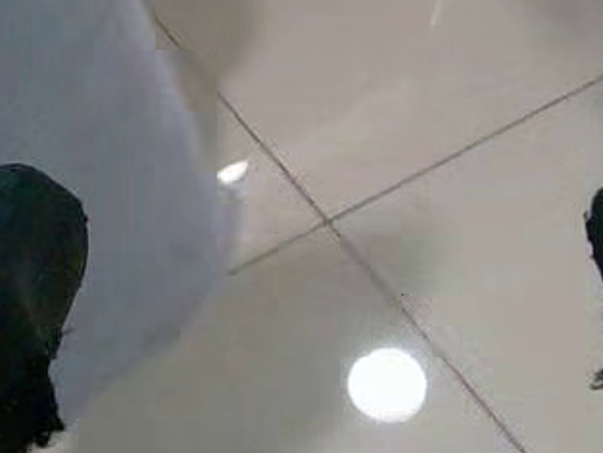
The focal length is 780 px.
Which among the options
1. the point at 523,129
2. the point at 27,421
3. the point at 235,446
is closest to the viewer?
the point at 27,421

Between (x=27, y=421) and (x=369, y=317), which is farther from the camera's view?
(x=369, y=317)

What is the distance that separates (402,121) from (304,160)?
0.386ft

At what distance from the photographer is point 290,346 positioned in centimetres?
67.4

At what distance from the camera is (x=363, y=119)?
845 millimetres

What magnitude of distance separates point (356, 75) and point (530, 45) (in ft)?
0.69

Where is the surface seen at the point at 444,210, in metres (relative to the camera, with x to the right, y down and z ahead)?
(0.139, -0.017, 0.766)

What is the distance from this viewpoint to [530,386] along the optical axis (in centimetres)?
64.3

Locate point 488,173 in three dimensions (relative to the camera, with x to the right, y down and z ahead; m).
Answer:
(0.188, -0.054, 0.791)

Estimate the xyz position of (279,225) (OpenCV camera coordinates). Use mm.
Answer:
(-22, -2, 765)

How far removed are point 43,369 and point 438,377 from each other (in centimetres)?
59.3

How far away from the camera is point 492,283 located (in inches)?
27.96

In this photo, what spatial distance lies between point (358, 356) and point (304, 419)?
7.2 cm

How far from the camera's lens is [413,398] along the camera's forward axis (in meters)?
0.64

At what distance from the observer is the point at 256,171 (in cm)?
80.7

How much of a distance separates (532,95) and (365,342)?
361mm

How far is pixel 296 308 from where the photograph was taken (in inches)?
27.63

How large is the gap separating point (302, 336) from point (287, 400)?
6.1cm

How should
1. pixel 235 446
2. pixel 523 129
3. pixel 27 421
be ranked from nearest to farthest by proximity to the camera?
pixel 27 421
pixel 235 446
pixel 523 129

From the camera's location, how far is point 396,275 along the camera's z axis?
2.362 feet

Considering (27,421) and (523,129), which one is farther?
(523,129)

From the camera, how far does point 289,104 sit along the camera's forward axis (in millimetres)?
864

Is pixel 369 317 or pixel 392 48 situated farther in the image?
pixel 392 48
